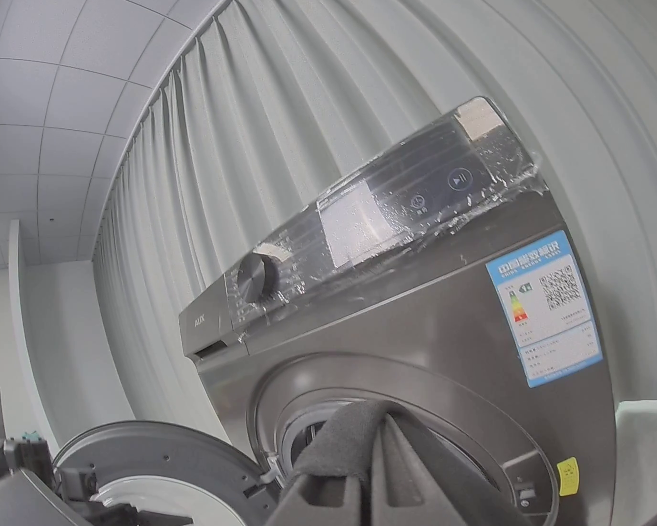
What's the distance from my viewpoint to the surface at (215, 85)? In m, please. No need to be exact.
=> The camera is 1.23 m from the surface at (215, 85).
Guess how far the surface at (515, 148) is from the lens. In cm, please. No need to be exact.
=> Roughly 14 cm from the viewpoint.
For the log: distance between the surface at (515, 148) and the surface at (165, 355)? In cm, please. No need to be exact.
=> Roughly 217 cm.
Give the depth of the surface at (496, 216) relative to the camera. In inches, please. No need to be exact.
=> Close to 6 in.
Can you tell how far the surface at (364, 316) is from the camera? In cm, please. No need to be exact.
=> I'd estimate 23 cm.
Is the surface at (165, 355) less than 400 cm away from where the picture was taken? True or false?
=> true
